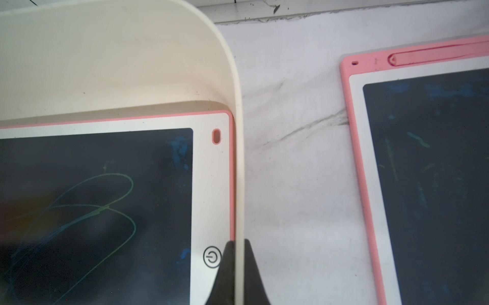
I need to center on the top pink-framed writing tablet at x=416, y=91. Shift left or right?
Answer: Right
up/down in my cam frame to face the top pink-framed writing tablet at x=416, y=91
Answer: Up
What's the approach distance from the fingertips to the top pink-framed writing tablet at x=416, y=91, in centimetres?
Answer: 6.3 centimetres
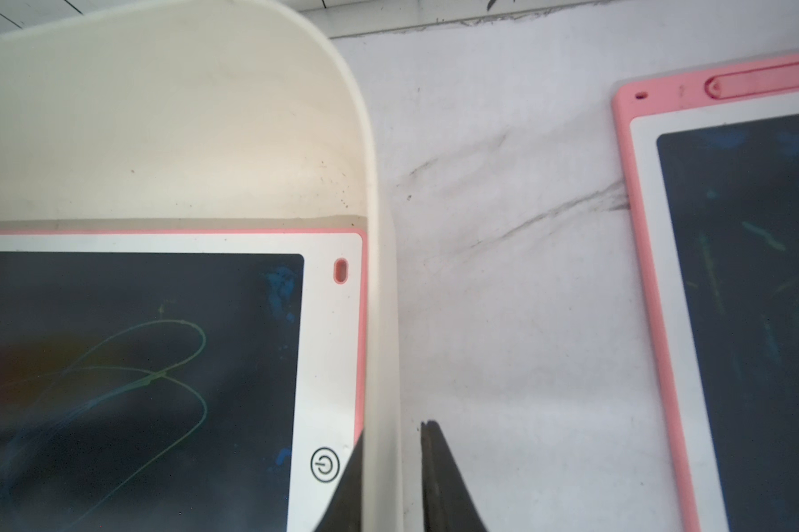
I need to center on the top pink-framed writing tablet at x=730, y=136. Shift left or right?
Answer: Right
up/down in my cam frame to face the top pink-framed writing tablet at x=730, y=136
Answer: Up
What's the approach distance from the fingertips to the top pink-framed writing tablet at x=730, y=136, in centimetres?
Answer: 6.4 centimetres
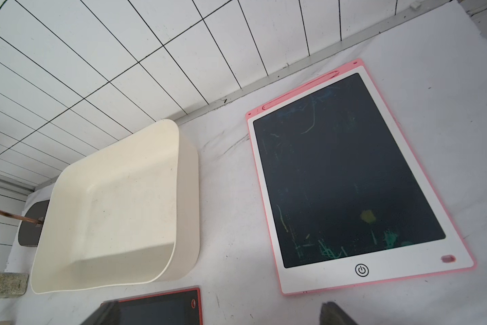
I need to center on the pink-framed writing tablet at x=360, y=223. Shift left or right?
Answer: Right
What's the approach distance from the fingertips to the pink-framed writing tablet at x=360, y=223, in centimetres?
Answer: 16.2 centimetres
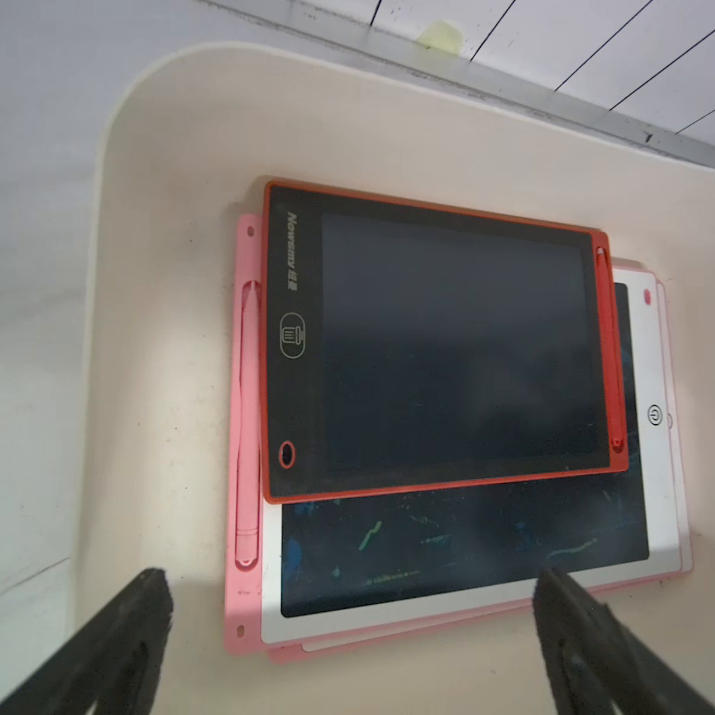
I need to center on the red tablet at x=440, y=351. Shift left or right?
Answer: Right
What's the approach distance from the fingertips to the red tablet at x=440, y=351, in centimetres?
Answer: 13.0 centimetres
